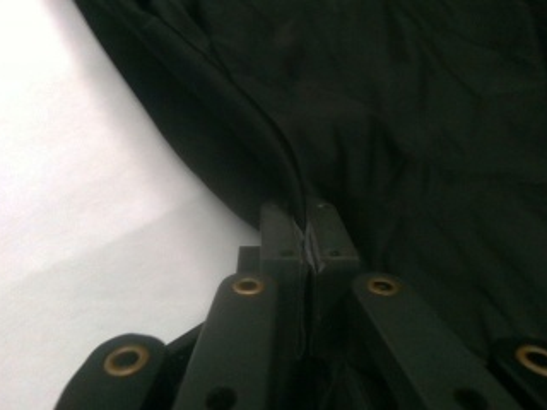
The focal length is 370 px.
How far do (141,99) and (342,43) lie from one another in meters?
0.102

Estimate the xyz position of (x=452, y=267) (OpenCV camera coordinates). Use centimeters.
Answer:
(6.4, 2.2, 13.5)

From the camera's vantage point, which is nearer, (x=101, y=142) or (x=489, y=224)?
(x=101, y=142)

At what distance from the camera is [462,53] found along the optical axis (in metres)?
0.193

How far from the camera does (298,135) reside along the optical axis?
12.7cm

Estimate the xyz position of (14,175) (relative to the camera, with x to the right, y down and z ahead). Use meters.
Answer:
(-0.078, -0.009, 0.108)

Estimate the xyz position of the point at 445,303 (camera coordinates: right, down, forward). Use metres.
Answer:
(0.058, 0.033, 0.128)

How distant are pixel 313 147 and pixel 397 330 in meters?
0.079

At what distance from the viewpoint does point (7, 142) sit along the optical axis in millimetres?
111

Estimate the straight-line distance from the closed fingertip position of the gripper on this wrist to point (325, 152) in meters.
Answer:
0.033

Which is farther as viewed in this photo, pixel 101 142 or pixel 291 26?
pixel 291 26

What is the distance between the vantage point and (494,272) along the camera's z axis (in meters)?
0.141

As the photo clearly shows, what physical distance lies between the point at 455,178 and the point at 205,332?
0.444ft

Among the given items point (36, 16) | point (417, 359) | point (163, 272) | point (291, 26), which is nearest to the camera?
point (417, 359)

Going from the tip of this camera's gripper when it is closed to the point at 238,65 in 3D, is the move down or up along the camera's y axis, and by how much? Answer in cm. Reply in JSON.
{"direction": "up", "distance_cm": 5.9}

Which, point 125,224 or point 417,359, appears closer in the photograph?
point 417,359

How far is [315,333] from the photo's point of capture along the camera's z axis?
0.258 feet

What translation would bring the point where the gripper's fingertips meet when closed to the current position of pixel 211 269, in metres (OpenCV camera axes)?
(-0.024, 0.012, 0.001)

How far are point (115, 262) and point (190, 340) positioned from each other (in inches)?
2.04

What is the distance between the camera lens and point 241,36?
148 millimetres

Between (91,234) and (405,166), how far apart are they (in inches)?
4.63

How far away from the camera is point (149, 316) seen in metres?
0.104

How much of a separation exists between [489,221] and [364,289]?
0.110 metres

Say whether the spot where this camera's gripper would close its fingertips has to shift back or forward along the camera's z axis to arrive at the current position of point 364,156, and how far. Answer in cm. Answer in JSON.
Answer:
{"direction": "forward", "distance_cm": 2.9}

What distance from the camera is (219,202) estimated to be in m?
0.101

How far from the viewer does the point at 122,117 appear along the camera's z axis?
125 mm

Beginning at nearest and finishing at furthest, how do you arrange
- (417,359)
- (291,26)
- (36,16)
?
(417,359), (36,16), (291,26)
